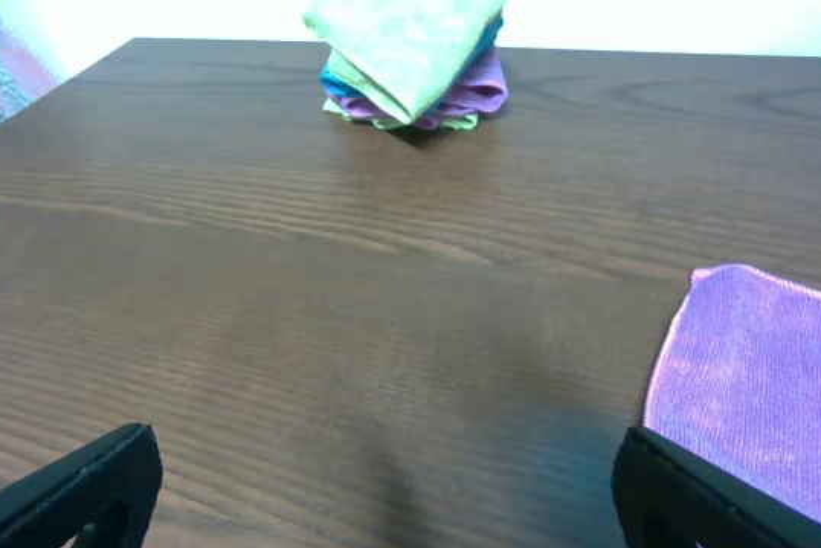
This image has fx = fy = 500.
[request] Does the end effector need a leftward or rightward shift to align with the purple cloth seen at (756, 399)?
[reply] Right
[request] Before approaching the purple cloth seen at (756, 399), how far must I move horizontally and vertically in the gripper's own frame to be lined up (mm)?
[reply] Right: 184 mm; down: 88 mm
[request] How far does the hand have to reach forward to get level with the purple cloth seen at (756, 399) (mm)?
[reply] 119 mm
